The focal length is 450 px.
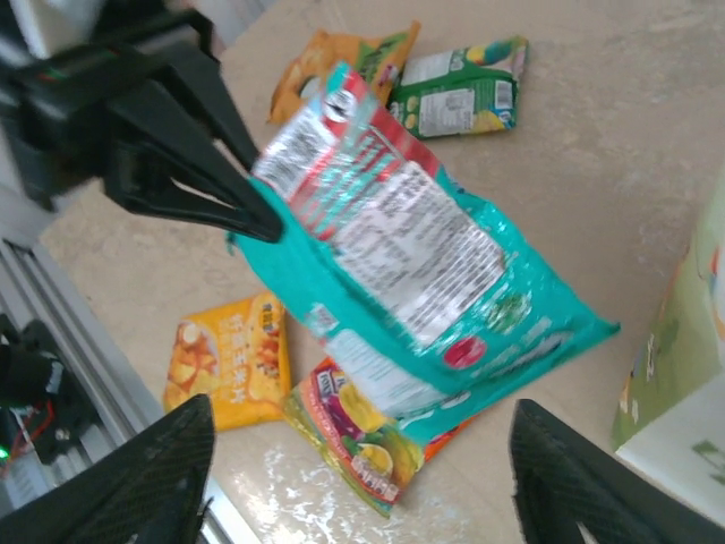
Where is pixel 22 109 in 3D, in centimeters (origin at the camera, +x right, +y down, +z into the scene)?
(-11.9, -5.6, 15.6)

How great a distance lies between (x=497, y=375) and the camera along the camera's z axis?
0.585 ft

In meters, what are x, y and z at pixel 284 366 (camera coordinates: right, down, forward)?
(-0.069, 0.089, 0.410)

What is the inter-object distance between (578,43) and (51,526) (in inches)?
23.58

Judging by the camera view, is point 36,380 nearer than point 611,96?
No

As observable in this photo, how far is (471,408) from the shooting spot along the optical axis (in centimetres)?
19.5

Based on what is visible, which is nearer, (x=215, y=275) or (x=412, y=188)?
(x=412, y=188)

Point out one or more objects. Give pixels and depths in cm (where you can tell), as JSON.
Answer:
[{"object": "orange packet", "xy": [330, 59]}, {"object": "green-white packet", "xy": [459, 90], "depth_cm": 48.5}]

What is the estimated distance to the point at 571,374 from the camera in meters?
0.347

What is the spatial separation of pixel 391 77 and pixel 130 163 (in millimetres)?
402

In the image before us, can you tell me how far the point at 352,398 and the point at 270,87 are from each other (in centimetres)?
48.9

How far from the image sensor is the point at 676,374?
18.6cm

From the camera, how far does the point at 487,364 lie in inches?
6.78

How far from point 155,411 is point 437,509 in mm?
301

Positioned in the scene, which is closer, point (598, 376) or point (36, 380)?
point (598, 376)

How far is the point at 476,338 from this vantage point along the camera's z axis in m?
0.168

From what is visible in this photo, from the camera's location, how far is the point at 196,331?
469 millimetres

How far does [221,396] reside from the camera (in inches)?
16.75
